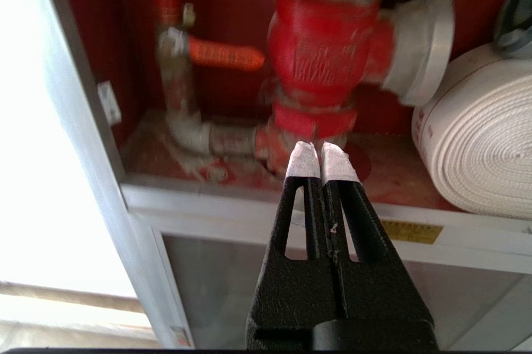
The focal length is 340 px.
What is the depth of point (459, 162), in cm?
37.8
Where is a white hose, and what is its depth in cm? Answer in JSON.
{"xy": [519, 126], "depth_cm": 34.3}
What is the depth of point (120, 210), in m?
0.431
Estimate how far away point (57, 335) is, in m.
1.222
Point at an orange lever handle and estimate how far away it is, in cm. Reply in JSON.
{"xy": [211, 54], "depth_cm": 34.1}
